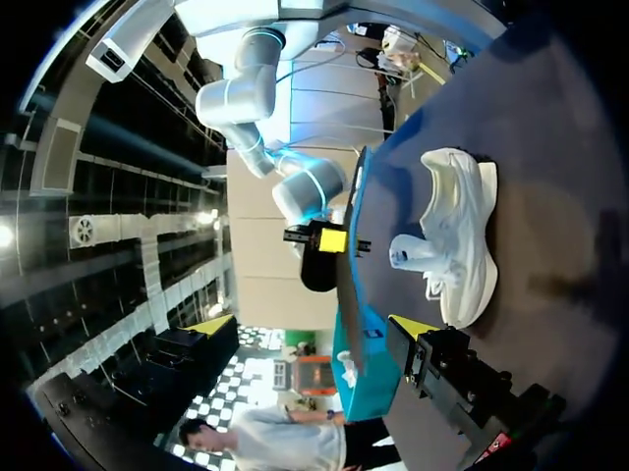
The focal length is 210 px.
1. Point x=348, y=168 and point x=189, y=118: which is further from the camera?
Point x=189, y=118
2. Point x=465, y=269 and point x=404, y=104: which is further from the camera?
Point x=404, y=104
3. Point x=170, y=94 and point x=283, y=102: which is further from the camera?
Point x=170, y=94
